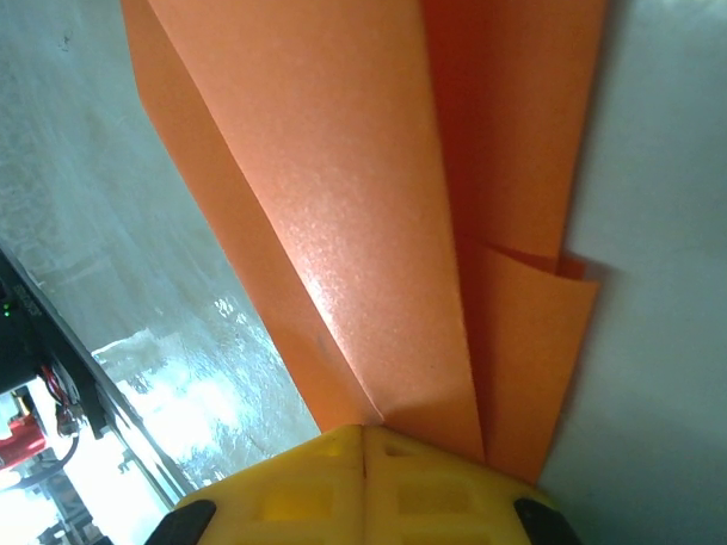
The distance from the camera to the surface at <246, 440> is 14.3 centimeters.
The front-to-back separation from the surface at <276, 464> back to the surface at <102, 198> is 8.0 centimeters.
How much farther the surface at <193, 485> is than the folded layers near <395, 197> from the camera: 14.9 centimeters.
